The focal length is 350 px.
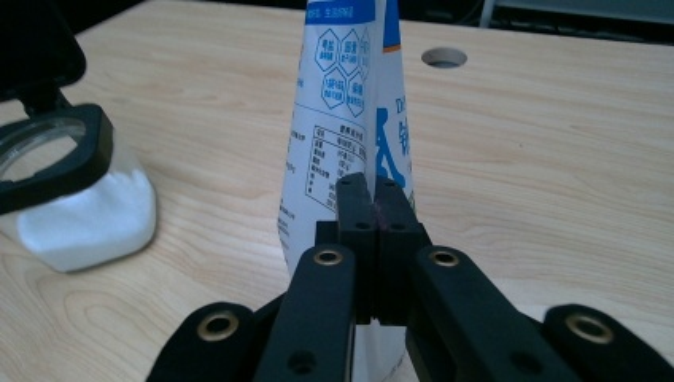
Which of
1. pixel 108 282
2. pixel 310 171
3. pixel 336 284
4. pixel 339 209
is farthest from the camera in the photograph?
pixel 108 282

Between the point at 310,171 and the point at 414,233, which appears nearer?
the point at 414,233

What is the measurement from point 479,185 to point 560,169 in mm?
64

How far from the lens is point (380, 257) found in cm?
8.0

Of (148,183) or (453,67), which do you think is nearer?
(148,183)

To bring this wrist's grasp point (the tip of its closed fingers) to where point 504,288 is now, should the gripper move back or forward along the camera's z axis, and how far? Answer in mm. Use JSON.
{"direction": "forward", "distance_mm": 88}

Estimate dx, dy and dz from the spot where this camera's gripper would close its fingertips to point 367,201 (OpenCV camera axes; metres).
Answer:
(0.000, -0.004, -0.019)

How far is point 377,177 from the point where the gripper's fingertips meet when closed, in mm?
13

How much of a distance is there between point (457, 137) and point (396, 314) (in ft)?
0.79

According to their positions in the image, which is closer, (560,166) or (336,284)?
(336,284)

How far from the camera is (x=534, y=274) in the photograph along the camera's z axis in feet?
0.67

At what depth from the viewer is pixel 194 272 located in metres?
0.23

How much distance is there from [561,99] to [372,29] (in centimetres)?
29.1

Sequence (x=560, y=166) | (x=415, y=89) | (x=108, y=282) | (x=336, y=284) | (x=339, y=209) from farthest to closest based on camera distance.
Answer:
(x=415, y=89) → (x=560, y=166) → (x=108, y=282) → (x=339, y=209) → (x=336, y=284)

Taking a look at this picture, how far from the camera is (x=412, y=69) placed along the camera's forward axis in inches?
14.67

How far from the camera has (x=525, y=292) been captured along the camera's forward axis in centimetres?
19.8

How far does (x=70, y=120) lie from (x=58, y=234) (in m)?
0.07

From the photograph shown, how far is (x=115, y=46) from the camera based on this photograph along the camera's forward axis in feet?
1.61

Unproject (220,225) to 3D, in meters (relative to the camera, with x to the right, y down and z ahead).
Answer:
(-0.085, 0.025, 0.252)

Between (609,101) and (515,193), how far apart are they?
0.15 metres

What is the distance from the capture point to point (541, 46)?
37.9 cm

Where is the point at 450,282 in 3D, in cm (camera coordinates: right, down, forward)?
(2.2, 1.7, 6.5)

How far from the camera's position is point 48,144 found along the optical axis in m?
0.22

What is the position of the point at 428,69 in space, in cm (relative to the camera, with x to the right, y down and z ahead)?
(9.8, -13.0, 36.9)

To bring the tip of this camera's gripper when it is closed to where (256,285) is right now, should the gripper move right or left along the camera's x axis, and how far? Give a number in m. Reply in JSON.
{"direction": "left", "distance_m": 0.059}

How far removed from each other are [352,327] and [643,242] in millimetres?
242

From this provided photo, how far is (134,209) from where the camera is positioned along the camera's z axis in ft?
0.79
